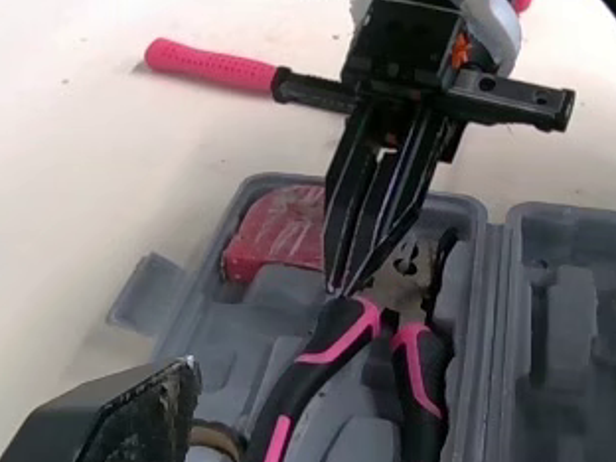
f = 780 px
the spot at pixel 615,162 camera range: 0.408 m.
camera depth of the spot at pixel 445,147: 0.281 m.
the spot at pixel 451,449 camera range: 0.247 m.
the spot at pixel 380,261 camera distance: 0.274 m.
